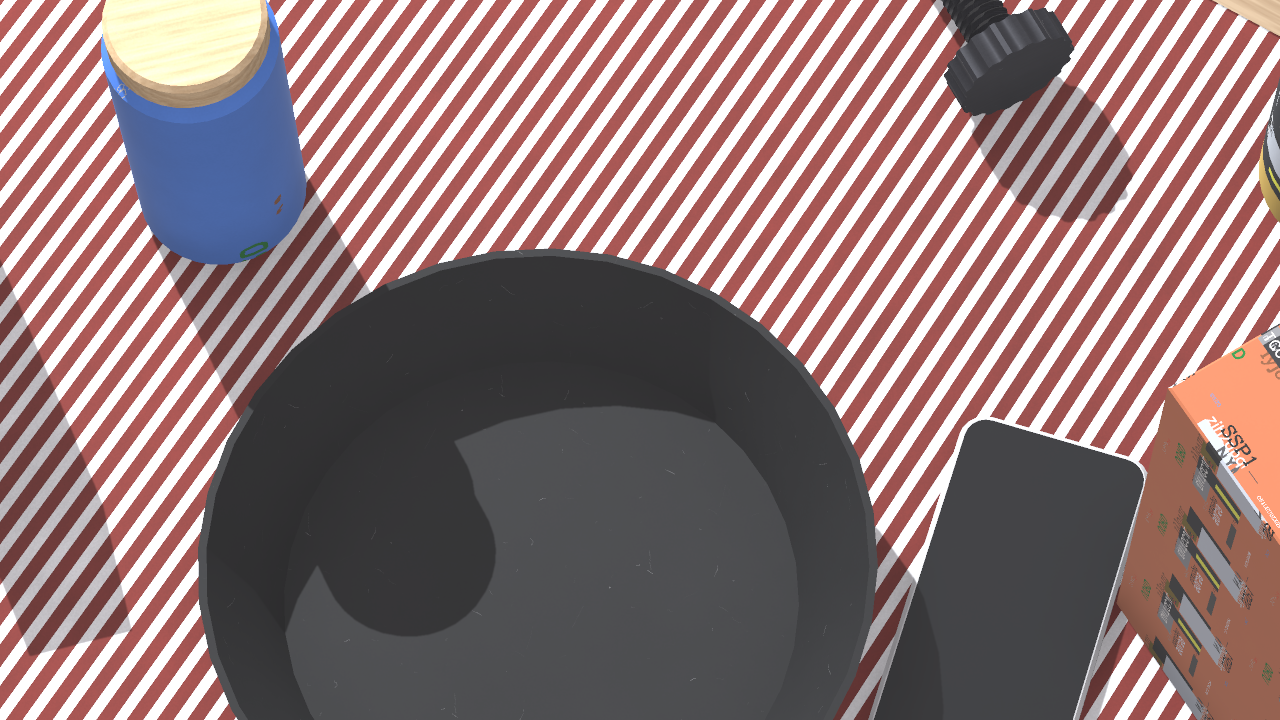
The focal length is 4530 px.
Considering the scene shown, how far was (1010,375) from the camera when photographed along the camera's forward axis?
5.488ft

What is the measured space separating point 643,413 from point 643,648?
91 mm

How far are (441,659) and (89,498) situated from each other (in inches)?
5.72

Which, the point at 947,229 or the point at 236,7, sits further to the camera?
the point at 947,229

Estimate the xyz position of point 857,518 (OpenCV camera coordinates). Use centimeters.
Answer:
(7.7, 5.6, 160.8)

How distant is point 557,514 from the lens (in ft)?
5.410

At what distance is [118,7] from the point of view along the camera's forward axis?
1.576 meters

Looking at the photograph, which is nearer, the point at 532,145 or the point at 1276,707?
the point at 1276,707

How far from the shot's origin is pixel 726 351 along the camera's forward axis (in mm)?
1644

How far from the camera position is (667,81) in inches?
67.83

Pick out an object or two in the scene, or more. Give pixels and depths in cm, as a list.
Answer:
- jar (206, 123): 158.2 cm

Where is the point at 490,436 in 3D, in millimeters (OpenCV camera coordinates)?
(-55, 28, 1661)

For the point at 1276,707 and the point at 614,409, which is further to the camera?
the point at 614,409

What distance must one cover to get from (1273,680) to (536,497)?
11.47 inches

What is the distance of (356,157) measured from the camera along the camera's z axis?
1.712 m

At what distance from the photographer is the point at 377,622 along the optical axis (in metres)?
1.633

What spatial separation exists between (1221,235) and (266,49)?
1.216 ft

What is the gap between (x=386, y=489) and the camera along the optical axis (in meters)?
1.654
